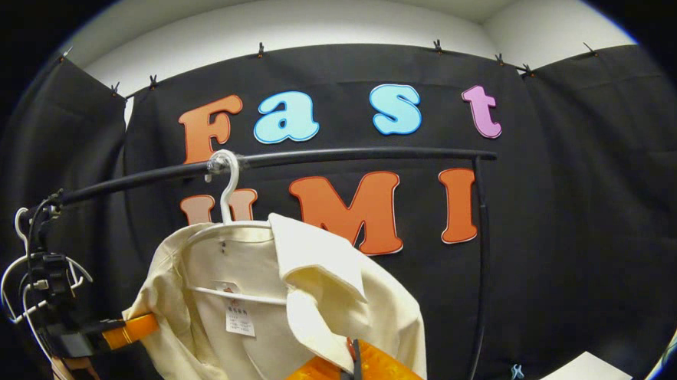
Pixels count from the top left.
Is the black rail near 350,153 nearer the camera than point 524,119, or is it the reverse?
black rail near 350,153
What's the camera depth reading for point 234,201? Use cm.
81.8
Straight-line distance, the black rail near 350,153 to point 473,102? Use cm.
94.5
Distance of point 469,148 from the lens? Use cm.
89.4
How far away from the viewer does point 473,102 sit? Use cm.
92.4
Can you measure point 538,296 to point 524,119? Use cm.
104.7
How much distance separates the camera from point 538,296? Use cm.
81.7
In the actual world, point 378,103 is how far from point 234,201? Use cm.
68.8
